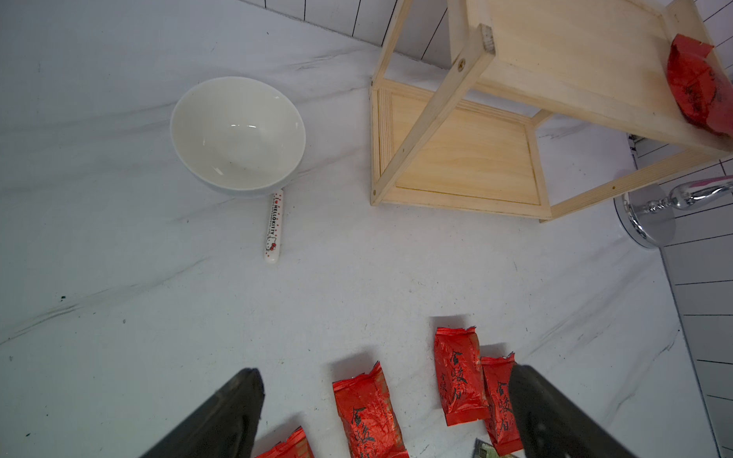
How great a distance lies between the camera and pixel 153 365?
0.250 m

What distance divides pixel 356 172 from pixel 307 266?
134 millimetres

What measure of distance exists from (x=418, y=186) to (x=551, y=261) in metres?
0.258

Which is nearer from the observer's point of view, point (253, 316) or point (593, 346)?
point (253, 316)

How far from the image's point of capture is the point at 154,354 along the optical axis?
0.827ft

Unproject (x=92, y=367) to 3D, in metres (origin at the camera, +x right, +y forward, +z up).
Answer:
(-0.236, 0.239, -0.112)

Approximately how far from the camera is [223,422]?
0.076 m

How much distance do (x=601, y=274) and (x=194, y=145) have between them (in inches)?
24.47

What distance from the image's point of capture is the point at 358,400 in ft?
0.869

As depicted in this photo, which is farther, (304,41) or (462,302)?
(304,41)

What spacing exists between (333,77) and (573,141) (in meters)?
0.476

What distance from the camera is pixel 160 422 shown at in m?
0.241

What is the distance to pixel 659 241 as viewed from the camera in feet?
1.558

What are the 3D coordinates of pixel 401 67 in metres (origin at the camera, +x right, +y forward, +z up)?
(0.058, 0.426, 0.245)

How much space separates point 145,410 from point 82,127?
269 millimetres

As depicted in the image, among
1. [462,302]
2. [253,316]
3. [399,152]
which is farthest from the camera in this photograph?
[462,302]

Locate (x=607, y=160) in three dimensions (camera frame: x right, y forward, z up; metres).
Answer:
(0.502, 0.524, 0.133)

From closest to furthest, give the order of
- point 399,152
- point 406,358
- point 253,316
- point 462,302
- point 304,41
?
point 399,152 → point 253,316 → point 406,358 → point 462,302 → point 304,41

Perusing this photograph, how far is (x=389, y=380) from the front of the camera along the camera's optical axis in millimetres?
302

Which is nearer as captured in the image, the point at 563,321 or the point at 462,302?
the point at 462,302

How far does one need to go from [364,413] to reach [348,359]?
0.171 ft

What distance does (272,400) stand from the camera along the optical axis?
0.267m

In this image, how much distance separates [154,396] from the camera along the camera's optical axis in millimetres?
244
